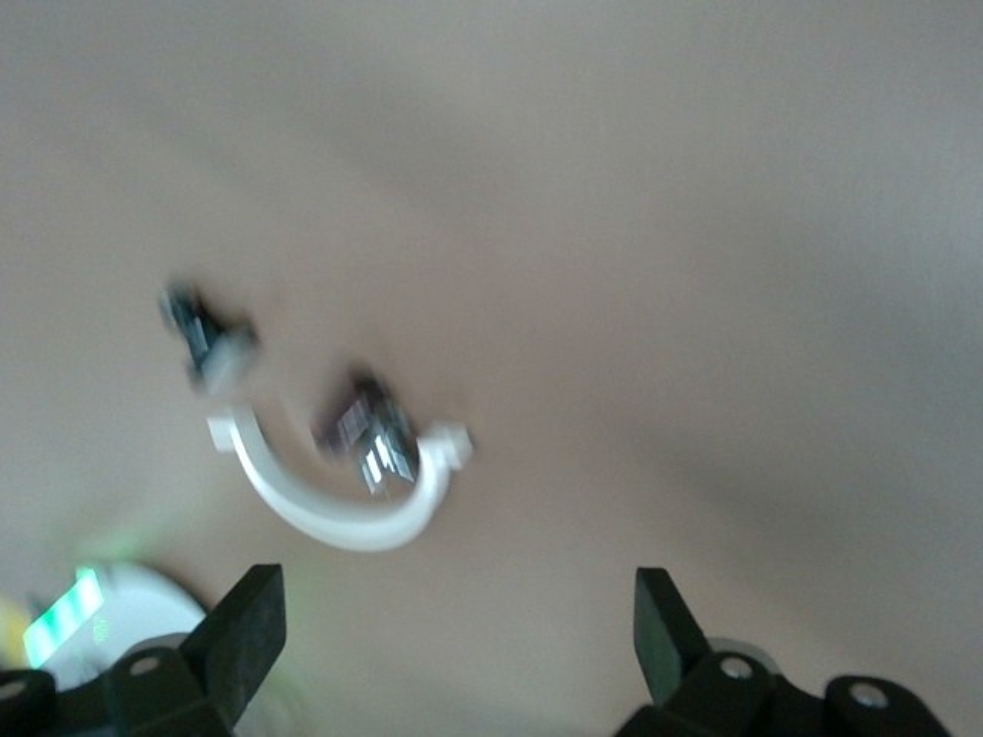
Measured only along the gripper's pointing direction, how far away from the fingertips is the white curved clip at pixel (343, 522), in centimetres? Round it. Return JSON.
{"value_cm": 28}
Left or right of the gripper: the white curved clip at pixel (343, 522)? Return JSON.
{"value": "left"}
